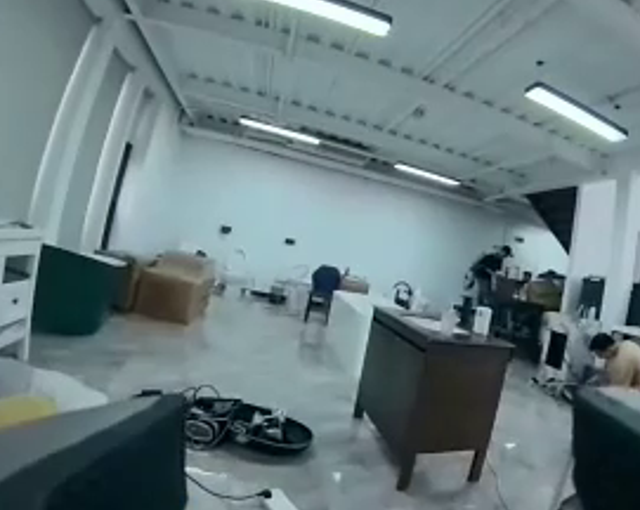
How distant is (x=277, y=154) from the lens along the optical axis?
470.2 centimetres

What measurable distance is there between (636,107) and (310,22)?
3.124 m

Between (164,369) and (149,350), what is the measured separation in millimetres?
363

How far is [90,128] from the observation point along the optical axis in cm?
323.2

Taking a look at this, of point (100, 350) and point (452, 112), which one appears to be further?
point (452, 112)

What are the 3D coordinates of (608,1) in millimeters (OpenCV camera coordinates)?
(1631, -1486, 1334)

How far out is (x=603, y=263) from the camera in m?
3.777

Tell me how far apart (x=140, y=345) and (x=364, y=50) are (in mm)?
3215

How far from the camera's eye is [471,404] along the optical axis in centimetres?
152.7

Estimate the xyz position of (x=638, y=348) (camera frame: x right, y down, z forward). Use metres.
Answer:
(2.652, 0.873, 2.254)

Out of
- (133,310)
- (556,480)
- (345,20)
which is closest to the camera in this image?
(556,480)

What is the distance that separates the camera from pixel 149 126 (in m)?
4.405

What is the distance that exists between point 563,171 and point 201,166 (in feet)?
16.337

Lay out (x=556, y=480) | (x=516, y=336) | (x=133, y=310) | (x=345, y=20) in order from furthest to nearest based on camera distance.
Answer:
(x=516, y=336)
(x=133, y=310)
(x=345, y=20)
(x=556, y=480)

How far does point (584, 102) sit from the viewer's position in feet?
8.540

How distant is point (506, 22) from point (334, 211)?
10.504ft

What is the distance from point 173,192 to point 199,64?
1.670 meters

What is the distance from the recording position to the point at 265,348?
349.5cm

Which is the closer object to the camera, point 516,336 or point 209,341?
point 209,341

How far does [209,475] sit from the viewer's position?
4.645 feet

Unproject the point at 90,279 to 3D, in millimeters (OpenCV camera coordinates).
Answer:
(-1671, 199, 2451)

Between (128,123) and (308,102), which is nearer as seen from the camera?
(128,123)

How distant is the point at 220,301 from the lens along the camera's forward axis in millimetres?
5278
